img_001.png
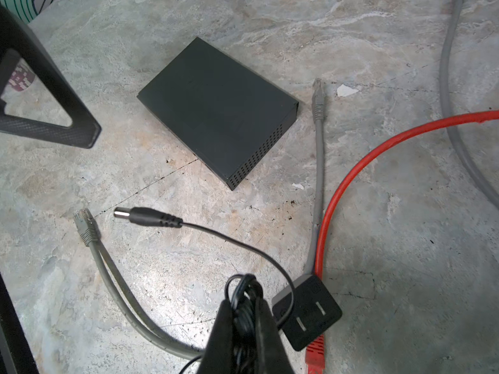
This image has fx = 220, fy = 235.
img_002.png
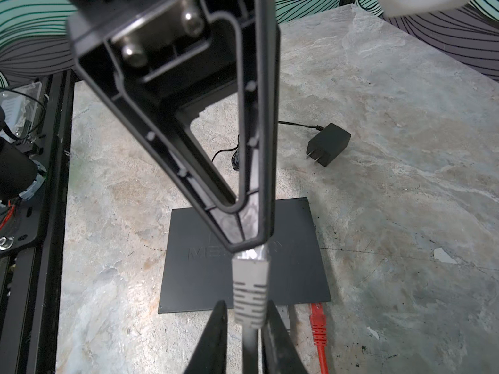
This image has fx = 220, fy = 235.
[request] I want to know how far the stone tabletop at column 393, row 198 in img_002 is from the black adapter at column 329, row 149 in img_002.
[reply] Estimated: 3.8 inches.
